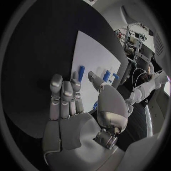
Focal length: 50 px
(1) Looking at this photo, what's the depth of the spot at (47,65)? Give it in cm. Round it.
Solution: Approximately 9 cm
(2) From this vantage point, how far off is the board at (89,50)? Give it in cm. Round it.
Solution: Approximately 13 cm
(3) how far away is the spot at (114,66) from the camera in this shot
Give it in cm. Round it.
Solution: Approximately 25 cm
